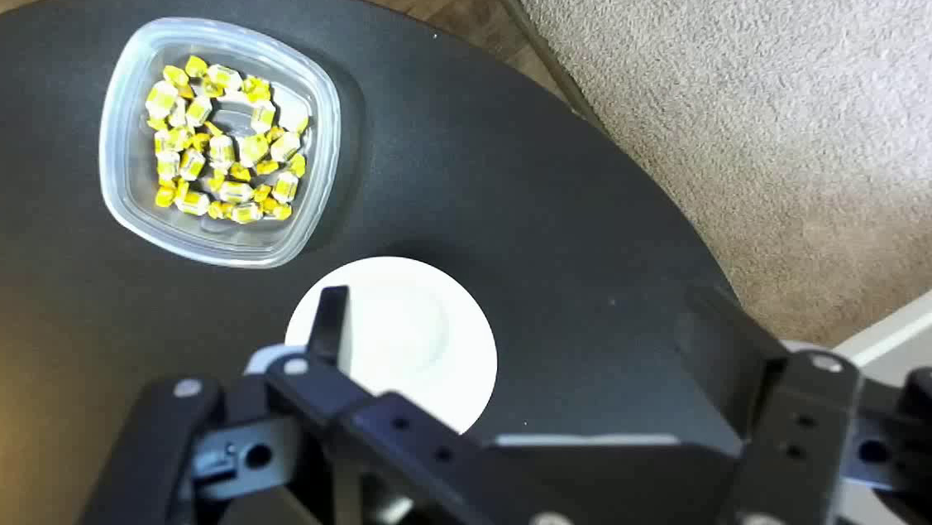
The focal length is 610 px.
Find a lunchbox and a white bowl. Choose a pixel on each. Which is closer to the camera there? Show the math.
Lunchbox: pixel (327, 146), depth ≈ 44.4 cm
White bowl: pixel (420, 320), depth ≈ 50.8 cm
Depths: 44.4 < 50.8
Closer: lunchbox
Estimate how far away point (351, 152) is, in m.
0.502
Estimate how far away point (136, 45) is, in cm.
45.4
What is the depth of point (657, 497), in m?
0.087
